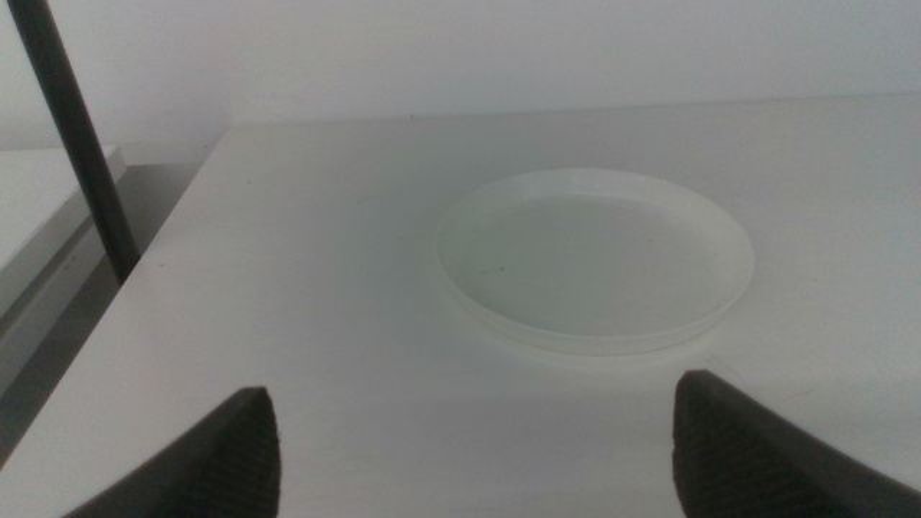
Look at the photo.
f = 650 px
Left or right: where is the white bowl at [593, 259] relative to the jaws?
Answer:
Right.
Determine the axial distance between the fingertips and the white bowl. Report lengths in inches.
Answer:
10.9 in.
